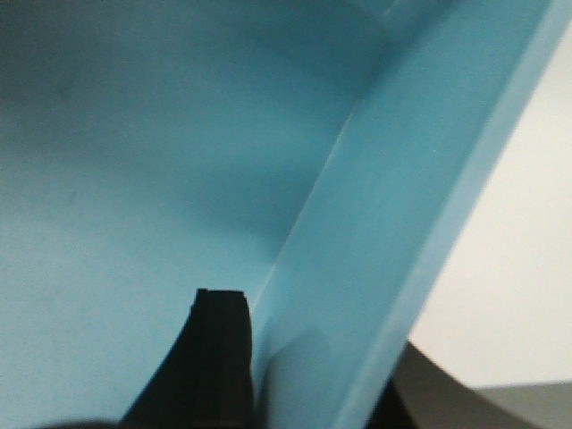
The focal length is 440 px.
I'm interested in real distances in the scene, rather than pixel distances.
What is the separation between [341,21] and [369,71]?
22 mm

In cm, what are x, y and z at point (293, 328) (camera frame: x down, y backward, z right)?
(3.3, -11.2, 0.2)

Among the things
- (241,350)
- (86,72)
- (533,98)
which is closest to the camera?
(241,350)

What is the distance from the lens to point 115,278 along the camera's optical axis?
0.473 ft

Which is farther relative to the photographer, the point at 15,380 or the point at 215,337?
the point at 15,380

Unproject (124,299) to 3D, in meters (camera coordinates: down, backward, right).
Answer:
(0.033, -0.146, -0.053)

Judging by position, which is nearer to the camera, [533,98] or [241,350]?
[241,350]

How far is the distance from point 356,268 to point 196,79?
84 mm

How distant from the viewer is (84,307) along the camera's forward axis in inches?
5.74

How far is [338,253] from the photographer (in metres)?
0.109

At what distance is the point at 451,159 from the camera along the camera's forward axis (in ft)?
0.242

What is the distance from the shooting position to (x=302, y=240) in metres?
0.135

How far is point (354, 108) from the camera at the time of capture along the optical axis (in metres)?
0.142

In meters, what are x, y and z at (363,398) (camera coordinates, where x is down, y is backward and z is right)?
(0.030, -0.066, 0.012)

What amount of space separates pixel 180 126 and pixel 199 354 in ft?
0.249

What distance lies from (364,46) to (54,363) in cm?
14.7

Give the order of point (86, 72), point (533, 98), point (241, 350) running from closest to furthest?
point (241, 350) < point (86, 72) < point (533, 98)

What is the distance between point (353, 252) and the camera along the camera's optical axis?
0.097 m

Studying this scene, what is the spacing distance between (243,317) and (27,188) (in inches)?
3.45

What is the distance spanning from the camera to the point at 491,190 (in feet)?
0.701

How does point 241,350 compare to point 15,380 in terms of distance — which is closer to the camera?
point 241,350

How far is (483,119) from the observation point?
7.2 centimetres

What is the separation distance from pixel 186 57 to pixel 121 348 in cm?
9.9
